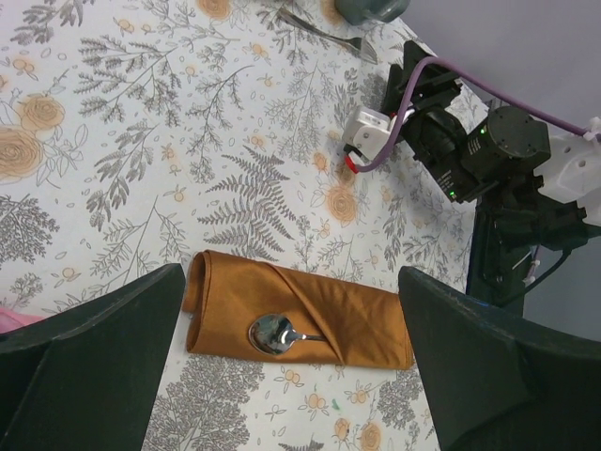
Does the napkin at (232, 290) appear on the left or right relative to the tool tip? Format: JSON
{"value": "left"}
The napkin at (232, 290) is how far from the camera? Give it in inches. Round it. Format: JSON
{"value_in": 12}
